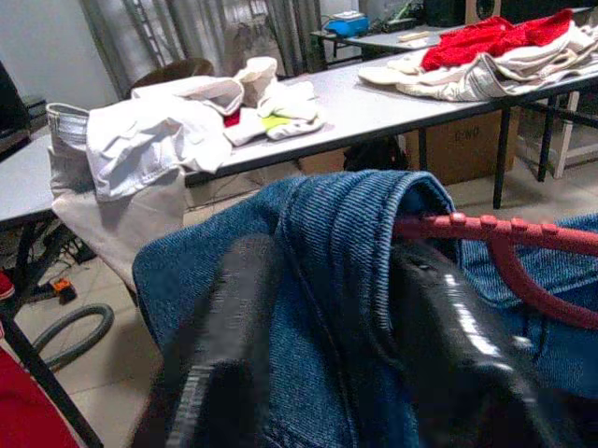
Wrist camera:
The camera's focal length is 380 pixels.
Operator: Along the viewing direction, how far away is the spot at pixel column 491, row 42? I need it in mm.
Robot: Approximately 821 millimeters.
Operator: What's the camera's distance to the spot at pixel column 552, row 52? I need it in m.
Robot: Looks like 0.760 meters.
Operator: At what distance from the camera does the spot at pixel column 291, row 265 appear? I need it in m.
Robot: 0.100 meters, roughly.
